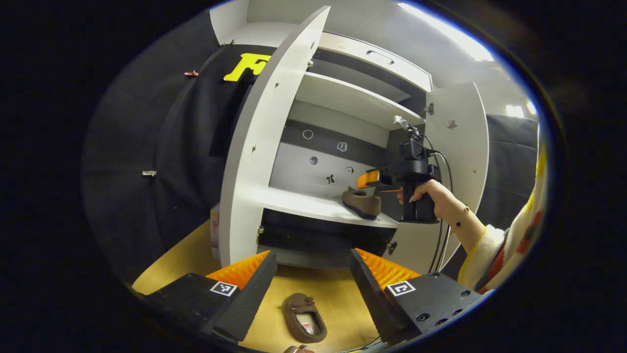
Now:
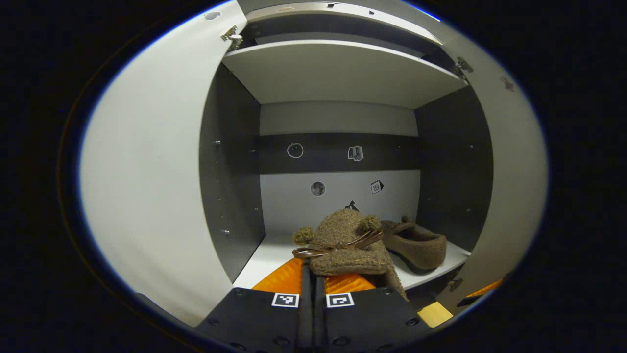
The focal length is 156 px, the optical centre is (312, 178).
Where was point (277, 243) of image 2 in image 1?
[278, 188]
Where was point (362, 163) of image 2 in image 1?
[344, 153]
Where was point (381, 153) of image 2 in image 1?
[358, 150]
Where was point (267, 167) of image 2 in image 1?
[287, 139]
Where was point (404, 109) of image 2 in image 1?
[383, 129]
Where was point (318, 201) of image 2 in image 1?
[312, 168]
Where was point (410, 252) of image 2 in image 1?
[358, 201]
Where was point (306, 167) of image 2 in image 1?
[311, 146]
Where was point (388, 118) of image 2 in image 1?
[369, 132]
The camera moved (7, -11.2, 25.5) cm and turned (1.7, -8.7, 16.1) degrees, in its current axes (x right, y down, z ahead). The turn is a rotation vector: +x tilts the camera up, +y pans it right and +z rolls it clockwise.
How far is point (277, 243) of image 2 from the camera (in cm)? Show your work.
Same point in image 1: (278, 188)
Lens distortion: too large to triangulate
Depth by eye ≈ 38.6 cm
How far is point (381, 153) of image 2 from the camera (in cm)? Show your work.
Same point in image 1: (358, 150)
Lens distortion: too large to triangulate
Depth by eye ≈ 41.6 cm
